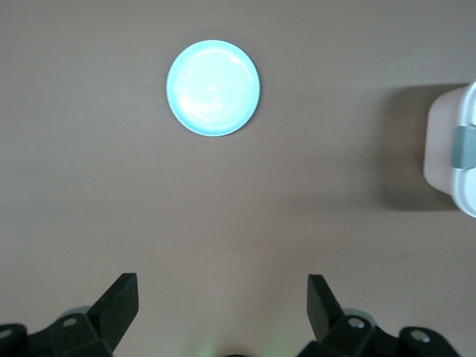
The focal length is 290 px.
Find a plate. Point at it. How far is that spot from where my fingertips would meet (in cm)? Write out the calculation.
Where the fingertips would meet: pixel (222, 290), depth ≈ 16.4 cm
Plate: pixel (212, 78), depth ≈ 58.1 cm
Ahead = object depth − fingertip depth = 58.1 − 16.4 = 41.7 cm
Right of the fingertips ≈ -4.6 cm
Down from the fingertips ≈ -27.1 cm
Total distance = √(ahead² + right² + down²) = √(41.7² + (-4.6)² + (-27.1)²) = 49.9 cm
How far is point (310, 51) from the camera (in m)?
0.565
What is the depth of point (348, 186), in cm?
61.1
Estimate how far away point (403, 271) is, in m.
0.640
